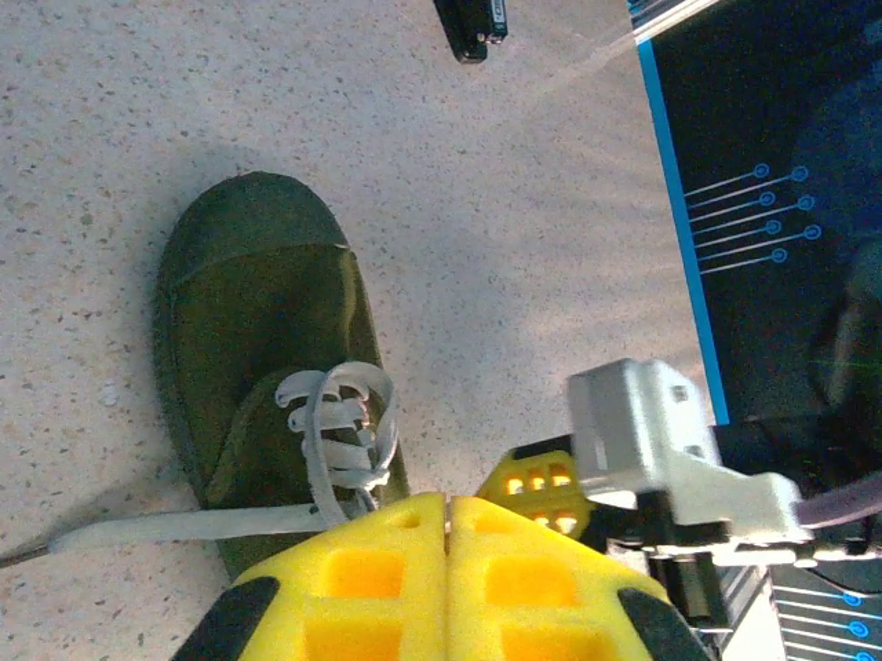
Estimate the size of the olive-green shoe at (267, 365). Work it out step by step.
Physical size: about 13.4 cm
Edges: (226, 182), (299, 503)
Size in the image = sqrt((299 - 226)^2 + (503 - 182)^2) = 329 px
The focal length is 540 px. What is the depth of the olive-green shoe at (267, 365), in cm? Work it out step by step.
Distance = focal length * physical size / size in the image = 540 * 13.4 / 329 = 22.0 cm
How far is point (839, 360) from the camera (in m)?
0.183
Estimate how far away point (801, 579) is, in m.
0.681
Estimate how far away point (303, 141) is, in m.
0.296
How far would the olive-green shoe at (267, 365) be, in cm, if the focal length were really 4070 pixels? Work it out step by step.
Distance = focal length * physical size / size in the image = 4070 * 13.4 / 329 = 165.8 cm
